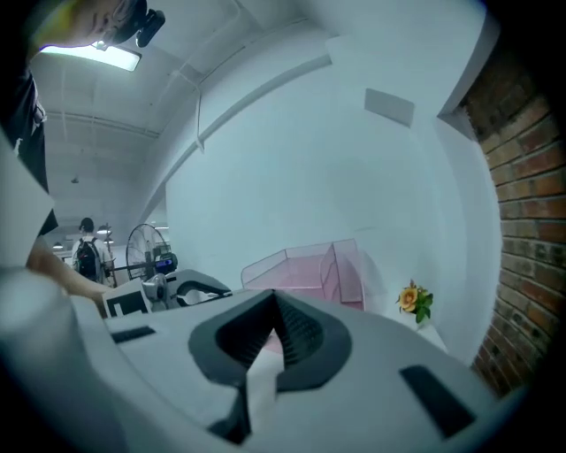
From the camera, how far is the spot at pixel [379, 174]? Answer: about 459mm
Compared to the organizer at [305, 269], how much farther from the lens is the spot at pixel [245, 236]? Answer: about 228mm
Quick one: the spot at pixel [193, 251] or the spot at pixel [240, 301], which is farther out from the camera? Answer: the spot at pixel [193, 251]
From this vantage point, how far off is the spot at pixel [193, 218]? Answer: about 1088mm
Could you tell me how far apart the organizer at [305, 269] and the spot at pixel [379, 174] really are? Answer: about 519mm
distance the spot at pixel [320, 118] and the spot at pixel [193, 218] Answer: about 1220mm
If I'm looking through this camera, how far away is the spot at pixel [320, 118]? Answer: about 552mm
